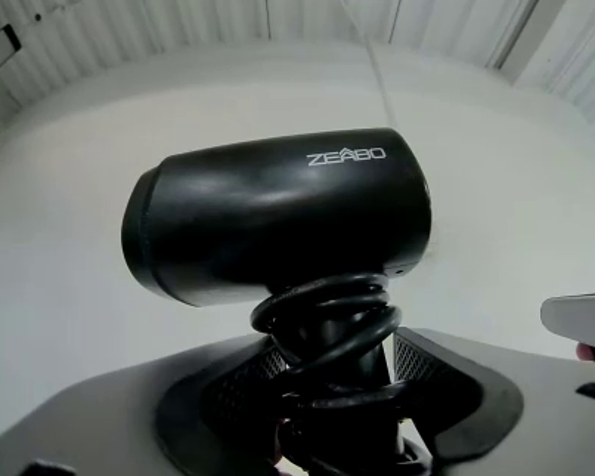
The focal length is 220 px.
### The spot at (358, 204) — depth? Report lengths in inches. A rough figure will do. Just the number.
3

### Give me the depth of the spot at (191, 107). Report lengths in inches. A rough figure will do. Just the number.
31

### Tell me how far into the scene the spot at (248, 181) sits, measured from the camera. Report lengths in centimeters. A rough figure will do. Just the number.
9

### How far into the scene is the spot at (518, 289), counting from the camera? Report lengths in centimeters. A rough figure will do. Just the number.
45

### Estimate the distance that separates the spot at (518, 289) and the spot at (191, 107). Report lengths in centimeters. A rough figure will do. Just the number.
131

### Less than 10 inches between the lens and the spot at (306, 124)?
No.

